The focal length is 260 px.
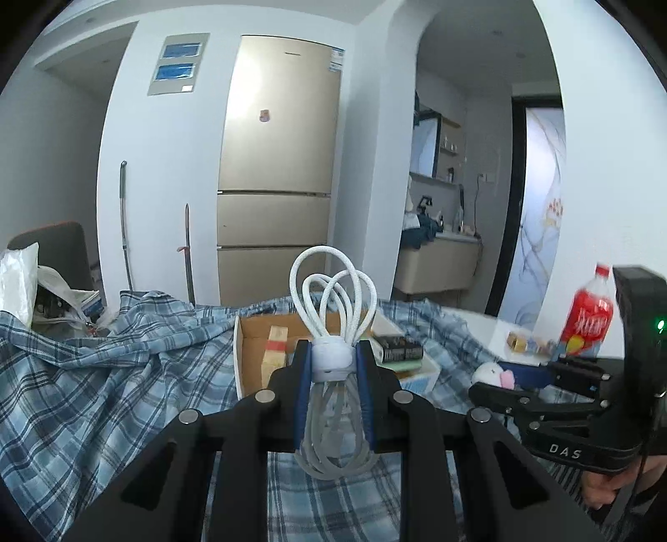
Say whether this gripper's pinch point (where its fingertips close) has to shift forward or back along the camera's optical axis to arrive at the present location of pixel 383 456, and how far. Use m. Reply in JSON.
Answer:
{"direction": "forward", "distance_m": 0.075}

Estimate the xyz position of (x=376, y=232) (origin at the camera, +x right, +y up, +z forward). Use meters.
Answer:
(0.242, 0.275, 1.409)

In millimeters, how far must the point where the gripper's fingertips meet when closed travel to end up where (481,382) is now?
121

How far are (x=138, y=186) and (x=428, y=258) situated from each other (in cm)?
192.5

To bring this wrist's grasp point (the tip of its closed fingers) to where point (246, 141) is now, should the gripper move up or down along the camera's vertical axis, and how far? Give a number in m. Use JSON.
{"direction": "up", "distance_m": 0.637}

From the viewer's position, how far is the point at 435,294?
2.240 m

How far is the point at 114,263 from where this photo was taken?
1.231m

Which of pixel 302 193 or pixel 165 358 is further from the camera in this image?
pixel 302 193

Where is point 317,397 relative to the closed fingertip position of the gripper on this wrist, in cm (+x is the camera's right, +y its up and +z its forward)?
(-0.8, -2.2, -1.5)

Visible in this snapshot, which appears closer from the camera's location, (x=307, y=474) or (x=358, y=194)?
(x=307, y=474)

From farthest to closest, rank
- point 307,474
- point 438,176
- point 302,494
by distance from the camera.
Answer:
1. point 438,176
2. point 307,474
3. point 302,494

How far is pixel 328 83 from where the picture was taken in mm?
956

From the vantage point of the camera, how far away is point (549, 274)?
4.516 ft

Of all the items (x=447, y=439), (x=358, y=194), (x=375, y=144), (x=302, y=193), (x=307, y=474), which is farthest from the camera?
(x=358, y=194)

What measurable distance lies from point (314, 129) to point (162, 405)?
1.165 meters

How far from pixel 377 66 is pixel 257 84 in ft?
2.530

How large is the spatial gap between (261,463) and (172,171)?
1.691 m

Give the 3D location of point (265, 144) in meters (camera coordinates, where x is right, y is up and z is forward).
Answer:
(-0.296, 0.595, 0.973)

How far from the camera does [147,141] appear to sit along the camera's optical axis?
3.605 ft

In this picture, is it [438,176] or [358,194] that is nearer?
[358,194]

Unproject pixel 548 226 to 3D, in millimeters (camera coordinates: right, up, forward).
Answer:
(1577, 402, 1349)

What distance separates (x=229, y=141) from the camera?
0.912m

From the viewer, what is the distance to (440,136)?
5.830ft

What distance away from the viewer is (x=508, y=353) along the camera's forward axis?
0.400 m

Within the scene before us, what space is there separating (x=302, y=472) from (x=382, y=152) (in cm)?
142.0

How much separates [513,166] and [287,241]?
186.1cm

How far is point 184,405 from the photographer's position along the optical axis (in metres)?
0.224
